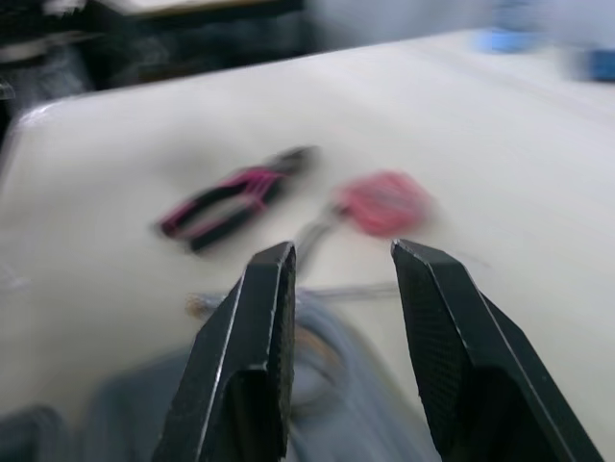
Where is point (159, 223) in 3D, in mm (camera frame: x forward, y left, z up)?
(284, 111, 6)

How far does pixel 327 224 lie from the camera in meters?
0.271

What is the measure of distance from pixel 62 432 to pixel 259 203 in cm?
17.4

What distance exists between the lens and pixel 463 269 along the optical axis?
0.074 m

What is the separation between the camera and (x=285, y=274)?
76mm

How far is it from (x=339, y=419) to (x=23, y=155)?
0.427 metres

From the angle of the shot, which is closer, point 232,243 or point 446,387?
point 446,387

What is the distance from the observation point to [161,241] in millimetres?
269

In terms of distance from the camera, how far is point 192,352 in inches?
2.38

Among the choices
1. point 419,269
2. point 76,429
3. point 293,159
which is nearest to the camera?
point 419,269

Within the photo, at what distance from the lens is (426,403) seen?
0.244 feet

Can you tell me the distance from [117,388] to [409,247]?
0.495 feet

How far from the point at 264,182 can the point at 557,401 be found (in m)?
0.248

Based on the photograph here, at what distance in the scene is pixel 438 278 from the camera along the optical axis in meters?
0.071

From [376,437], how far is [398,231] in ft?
0.450

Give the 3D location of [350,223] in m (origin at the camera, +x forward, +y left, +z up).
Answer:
(0.270, -0.031, 0.005)

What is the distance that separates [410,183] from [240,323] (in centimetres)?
26.4

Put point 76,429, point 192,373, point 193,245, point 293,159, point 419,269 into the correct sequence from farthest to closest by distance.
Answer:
point 293,159 → point 193,245 → point 76,429 → point 419,269 → point 192,373

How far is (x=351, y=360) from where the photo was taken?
0.174 metres

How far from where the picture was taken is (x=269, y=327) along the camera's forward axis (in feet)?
0.205

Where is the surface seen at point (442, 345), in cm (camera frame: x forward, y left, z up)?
(6.7, -2.4, -2.0)

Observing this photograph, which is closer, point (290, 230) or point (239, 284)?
point (239, 284)

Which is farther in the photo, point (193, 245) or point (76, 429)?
point (193, 245)
